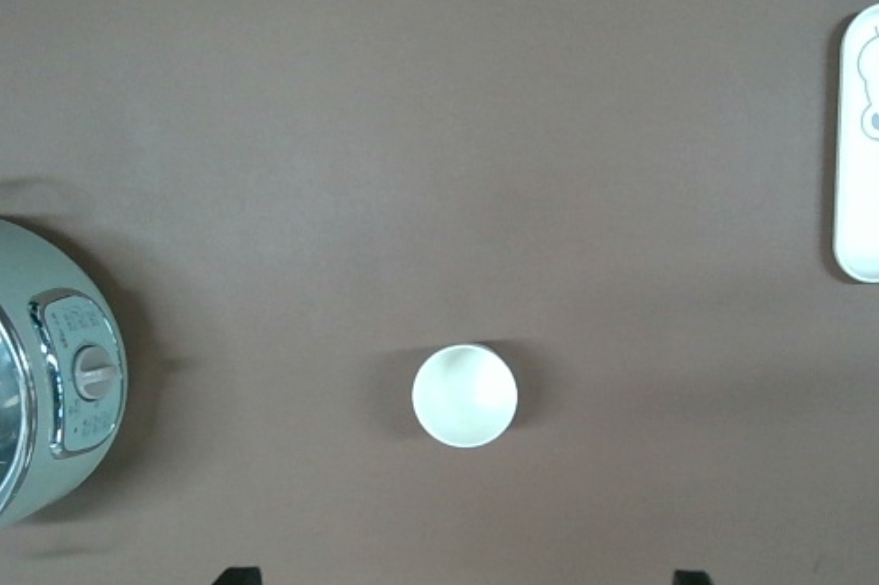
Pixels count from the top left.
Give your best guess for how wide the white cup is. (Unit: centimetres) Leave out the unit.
8
